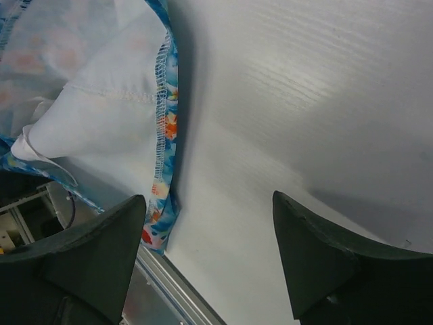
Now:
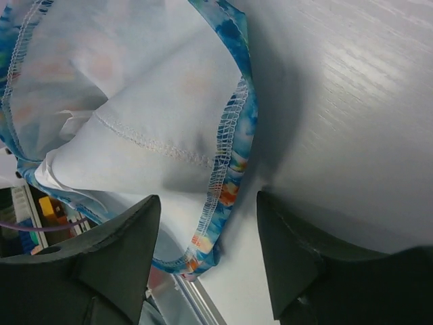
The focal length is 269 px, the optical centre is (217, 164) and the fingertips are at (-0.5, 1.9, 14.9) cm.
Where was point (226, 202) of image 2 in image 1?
[171, 136]
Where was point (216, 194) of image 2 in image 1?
[162, 130]
